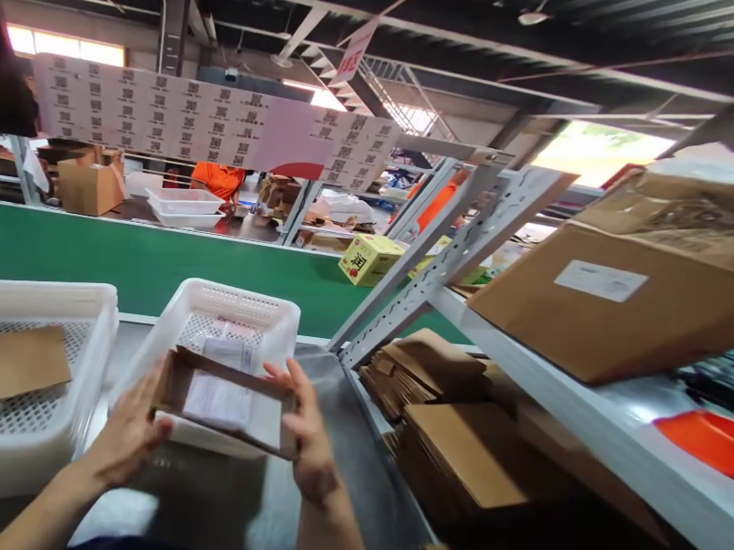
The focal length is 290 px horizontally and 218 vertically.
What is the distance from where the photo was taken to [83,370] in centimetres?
31.9

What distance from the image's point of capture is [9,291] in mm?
364

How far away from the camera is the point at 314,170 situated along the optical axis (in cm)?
54.6

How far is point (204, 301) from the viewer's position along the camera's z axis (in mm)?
689

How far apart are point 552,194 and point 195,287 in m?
0.747

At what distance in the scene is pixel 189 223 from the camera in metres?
1.428

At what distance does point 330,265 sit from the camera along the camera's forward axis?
1.639 meters

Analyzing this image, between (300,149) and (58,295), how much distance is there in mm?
648

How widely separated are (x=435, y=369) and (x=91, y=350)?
812 mm

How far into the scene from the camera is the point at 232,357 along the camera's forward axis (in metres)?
0.641

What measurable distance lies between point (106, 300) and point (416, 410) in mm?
735

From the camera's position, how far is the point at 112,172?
1.140 meters

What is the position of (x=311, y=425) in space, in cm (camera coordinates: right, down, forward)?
(-5.1, 19.2, 29.6)

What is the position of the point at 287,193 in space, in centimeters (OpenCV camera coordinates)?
(-57.3, -85.0, 223.4)

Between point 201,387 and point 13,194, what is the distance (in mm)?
1910

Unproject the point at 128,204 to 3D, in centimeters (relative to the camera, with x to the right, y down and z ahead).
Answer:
(-188.5, -79.6, 185.5)

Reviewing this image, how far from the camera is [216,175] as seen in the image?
1.743 metres
